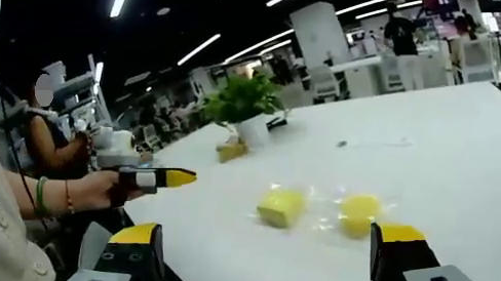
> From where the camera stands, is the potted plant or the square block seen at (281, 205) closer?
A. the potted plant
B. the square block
B. the square block
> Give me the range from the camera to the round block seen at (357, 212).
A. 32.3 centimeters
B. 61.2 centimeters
A. 32.3 centimeters
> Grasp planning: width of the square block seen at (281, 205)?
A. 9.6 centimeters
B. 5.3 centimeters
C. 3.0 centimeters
A. 9.6 centimeters
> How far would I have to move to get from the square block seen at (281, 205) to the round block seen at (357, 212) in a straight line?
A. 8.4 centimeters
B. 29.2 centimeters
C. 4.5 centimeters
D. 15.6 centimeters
D. 15.6 centimeters
